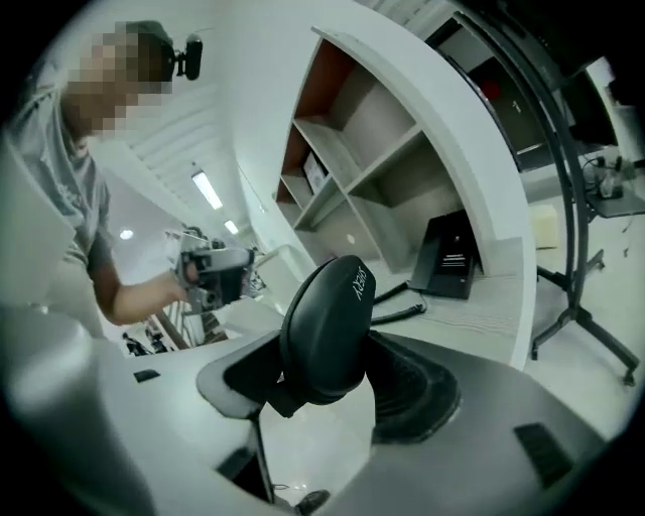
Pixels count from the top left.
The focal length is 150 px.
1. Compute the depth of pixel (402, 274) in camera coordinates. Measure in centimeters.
39.5
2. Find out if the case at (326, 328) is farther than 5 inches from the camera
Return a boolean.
false
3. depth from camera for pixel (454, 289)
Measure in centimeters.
20.1
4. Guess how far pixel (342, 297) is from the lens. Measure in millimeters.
99
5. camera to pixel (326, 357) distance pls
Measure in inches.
3.2
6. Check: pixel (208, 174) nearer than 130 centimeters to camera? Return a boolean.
false
